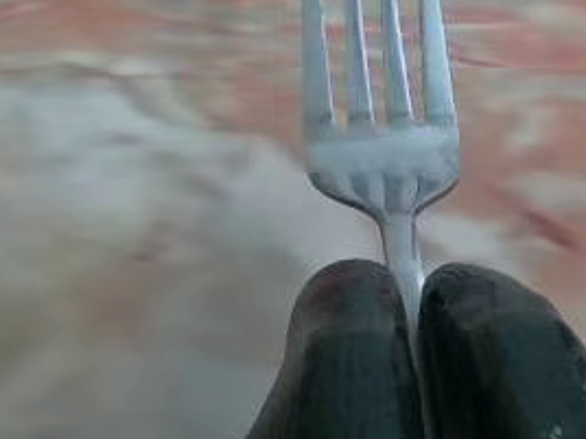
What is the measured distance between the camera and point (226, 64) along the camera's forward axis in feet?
0.73

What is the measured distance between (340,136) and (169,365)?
4.8 centimetres

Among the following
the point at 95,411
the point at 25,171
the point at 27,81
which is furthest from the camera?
the point at 27,81

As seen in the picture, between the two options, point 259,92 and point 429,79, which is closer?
point 429,79

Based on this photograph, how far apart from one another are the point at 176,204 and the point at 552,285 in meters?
0.08

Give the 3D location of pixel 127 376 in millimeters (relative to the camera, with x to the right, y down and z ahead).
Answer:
(-28, 26, 146)

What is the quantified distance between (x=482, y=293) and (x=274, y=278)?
82mm

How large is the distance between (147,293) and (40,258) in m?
0.02

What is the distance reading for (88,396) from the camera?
0.14 meters

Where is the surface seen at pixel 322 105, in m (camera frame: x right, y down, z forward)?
(0.005, -0.019, 0.147)

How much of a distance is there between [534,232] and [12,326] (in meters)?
0.10

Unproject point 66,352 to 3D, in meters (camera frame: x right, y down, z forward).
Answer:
(-0.039, 0.023, 0.151)

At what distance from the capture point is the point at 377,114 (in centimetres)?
15.9

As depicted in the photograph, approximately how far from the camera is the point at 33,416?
14.1 cm

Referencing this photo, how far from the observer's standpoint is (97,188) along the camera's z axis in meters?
0.18

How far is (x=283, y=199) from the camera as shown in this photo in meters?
0.18

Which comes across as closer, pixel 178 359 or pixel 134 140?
pixel 178 359

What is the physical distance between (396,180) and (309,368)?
0.06 metres

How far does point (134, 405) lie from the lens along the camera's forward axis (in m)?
0.14

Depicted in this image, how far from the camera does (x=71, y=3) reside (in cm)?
25.1

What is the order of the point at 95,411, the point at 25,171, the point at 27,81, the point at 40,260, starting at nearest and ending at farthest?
the point at 95,411 < the point at 40,260 < the point at 25,171 < the point at 27,81

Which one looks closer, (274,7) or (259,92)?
(259,92)

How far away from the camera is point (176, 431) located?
0.453ft
